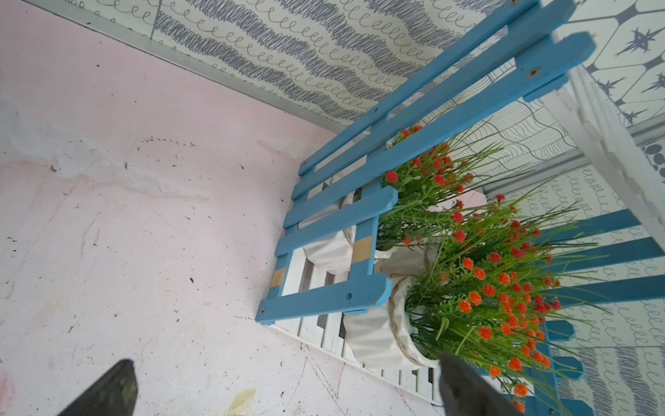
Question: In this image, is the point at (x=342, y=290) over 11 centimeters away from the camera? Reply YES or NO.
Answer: YES.

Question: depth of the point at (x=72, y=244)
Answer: ~22.9 centimeters.

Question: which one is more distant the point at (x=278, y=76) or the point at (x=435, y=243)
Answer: The point at (x=278, y=76).

